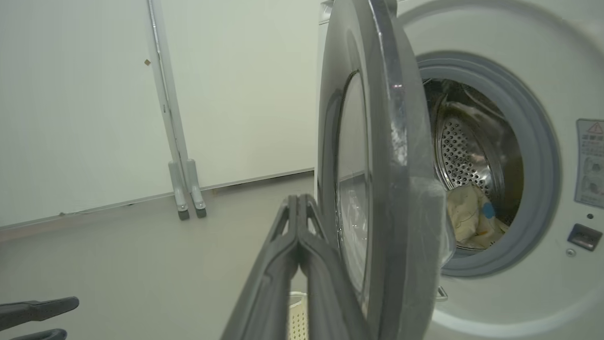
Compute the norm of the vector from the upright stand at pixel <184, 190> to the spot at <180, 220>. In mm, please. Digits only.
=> 253
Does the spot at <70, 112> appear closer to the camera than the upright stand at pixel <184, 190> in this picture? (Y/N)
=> Y
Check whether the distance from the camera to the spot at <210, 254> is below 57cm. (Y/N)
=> N
